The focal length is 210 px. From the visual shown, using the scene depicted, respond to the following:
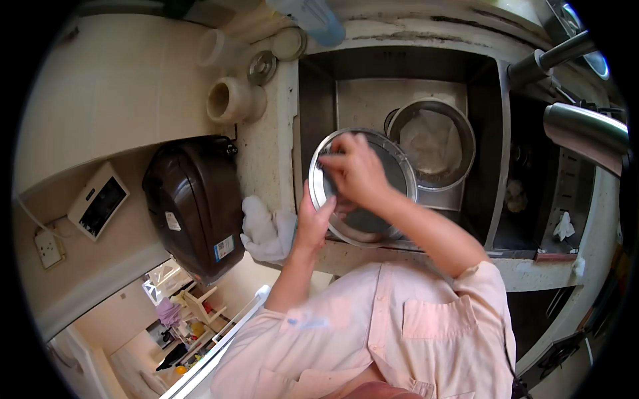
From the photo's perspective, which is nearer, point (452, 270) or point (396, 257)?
point (452, 270)

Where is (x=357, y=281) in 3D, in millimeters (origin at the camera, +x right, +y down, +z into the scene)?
(58, 136, 332)

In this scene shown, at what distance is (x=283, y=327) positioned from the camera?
9.96 inches

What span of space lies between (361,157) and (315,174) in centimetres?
8.8

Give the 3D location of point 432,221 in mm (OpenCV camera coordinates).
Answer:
(160, 27, 268)

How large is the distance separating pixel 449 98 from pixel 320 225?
0.584 metres

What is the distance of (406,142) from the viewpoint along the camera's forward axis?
493mm

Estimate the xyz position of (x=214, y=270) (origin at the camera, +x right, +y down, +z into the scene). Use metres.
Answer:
(-0.253, 0.155, 0.407)

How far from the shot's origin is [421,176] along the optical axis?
19.49 inches

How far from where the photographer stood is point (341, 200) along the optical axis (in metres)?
0.343

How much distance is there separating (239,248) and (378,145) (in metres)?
0.412

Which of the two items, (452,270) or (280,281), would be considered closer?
(452,270)

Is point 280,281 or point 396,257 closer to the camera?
point 280,281

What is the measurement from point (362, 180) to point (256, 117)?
0.289 meters

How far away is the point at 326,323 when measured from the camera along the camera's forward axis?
0.807 ft

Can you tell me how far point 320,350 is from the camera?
20.1 cm

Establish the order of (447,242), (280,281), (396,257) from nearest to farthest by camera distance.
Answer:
1. (447,242)
2. (280,281)
3. (396,257)

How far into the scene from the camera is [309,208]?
32.9 cm

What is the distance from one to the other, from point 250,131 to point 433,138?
46.7cm

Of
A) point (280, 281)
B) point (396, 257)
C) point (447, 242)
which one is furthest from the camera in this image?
point (396, 257)

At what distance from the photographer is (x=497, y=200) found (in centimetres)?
28.9

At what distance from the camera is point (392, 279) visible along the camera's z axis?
30.8 centimetres

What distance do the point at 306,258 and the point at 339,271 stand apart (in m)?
0.175
